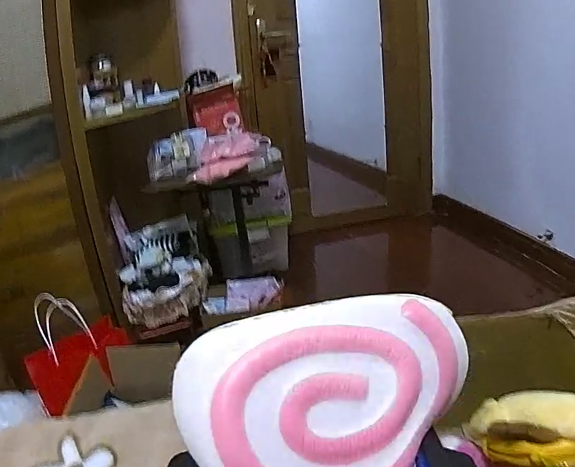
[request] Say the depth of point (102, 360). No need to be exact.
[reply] 3 feet.
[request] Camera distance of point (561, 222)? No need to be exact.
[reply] 5 feet.
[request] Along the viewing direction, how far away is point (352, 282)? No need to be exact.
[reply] 5 feet.
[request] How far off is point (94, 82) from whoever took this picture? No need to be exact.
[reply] 4 feet.
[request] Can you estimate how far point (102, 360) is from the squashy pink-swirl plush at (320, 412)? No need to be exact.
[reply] 3 feet.
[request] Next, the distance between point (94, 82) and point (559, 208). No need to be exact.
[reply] 5 feet.
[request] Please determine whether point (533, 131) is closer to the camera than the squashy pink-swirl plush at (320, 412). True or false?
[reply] False.
